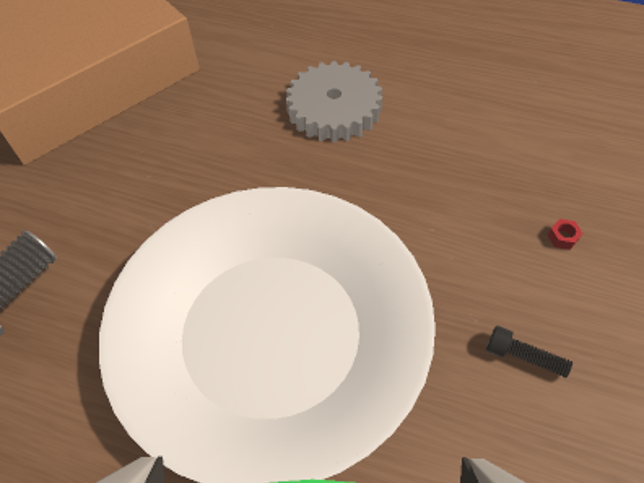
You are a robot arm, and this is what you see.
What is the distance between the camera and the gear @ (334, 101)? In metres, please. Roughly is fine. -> I'd say 0.33 m.
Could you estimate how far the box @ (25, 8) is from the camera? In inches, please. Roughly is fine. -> Around 14 in.
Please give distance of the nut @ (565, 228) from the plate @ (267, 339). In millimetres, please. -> That's roughly 155 mm.
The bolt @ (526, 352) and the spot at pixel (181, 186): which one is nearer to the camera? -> It looks like the bolt @ (526, 352) is nearer.
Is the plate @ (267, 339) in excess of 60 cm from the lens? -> No
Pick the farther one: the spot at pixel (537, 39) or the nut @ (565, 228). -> The spot at pixel (537, 39), by depth.
